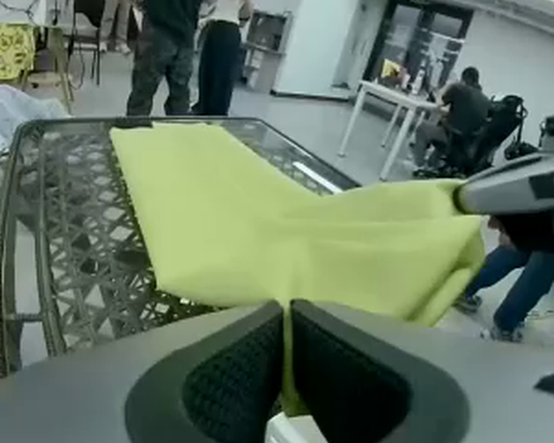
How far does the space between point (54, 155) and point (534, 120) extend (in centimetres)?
570.1

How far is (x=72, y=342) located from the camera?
0.707 feet

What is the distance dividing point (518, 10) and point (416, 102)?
3378 mm

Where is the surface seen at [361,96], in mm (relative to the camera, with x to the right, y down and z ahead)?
(758, -1098, 2230)

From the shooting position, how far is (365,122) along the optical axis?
418.0 centimetres

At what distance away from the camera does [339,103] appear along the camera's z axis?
16.259 ft

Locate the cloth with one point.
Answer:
(254, 234)

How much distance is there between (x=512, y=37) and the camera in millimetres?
3050

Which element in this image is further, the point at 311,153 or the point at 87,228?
the point at 311,153

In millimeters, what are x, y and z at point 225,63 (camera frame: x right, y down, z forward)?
(-437, -1294, 2029)

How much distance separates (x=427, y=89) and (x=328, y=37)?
2.176 meters

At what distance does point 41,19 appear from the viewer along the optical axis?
134.6cm

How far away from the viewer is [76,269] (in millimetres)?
266

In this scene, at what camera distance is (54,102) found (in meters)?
0.930

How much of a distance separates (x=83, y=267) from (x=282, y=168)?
0.421 metres

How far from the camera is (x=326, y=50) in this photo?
13.509 ft

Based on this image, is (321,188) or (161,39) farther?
(161,39)
